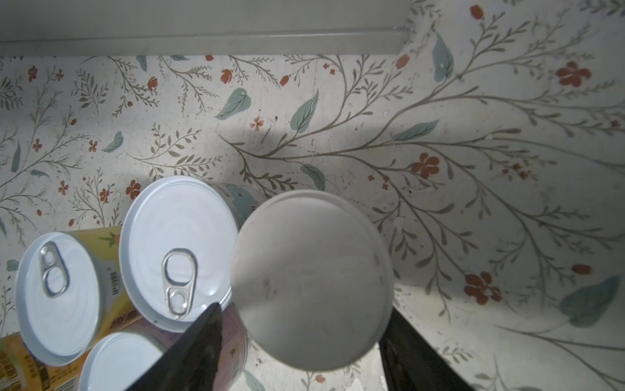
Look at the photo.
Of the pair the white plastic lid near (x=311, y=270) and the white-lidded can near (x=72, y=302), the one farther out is the white-lidded can.
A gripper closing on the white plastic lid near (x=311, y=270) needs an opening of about 6.1 cm.
